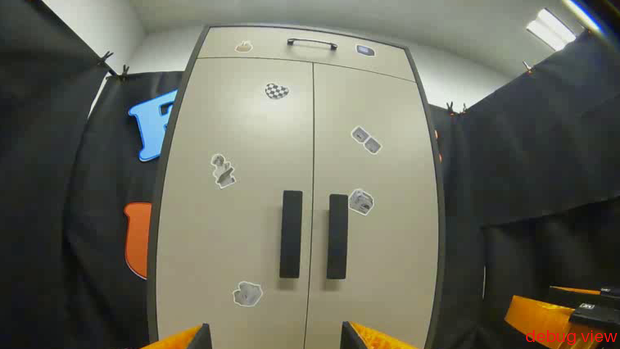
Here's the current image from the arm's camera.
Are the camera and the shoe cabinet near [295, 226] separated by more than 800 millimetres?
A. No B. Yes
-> A. No
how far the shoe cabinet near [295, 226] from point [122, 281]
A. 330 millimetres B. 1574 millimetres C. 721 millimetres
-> C. 721 millimetres
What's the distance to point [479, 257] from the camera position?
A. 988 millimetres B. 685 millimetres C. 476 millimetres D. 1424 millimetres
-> A. 988 millimetres
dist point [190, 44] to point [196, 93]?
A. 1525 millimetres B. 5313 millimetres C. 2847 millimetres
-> A. 1525 millimetres
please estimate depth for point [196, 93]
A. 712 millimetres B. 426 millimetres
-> B. 426 millimetres
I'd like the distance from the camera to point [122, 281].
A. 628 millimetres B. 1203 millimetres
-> A. 628 millimetres
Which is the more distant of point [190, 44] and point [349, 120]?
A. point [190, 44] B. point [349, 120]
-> A. point [190, 44]
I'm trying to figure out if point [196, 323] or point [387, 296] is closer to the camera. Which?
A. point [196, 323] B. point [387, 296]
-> A. point [196, 323]
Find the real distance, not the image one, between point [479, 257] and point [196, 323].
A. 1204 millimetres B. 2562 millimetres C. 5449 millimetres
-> A. 1204 millimetres
